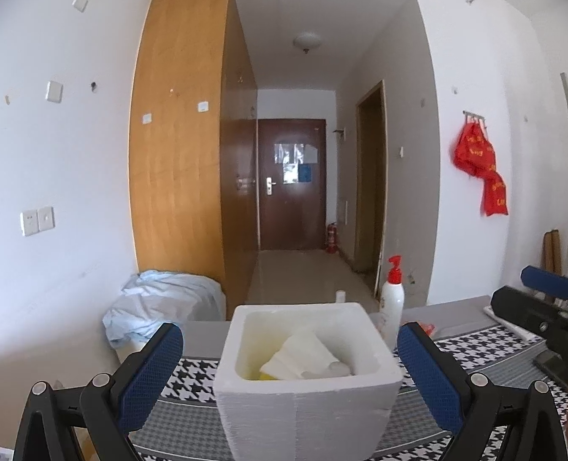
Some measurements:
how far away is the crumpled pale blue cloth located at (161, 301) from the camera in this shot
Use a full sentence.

In camera coordinates, the crumpled pale blue cloth located at (161, 301) has a depth of 1.183m.

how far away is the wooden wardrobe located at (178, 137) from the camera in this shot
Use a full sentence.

In camera coordinates, the wooden wardrobe located at (178, 137) has a depth of 1.339m.

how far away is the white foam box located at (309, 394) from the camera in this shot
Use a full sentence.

In camera coordinates, the white foam box located at (309, 394) has a depth of 0.191m.

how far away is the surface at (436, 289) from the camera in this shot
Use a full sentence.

In camera coordinates, the surface at (436, 289) has a depth of 1.438m.

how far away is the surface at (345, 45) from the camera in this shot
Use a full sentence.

In camera coordinates, the surface at (345, 45) has a depth of 2.179m.

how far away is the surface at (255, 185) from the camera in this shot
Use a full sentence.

In camera coordinates, the surface at (255, 185) has a depth of 3.652m.

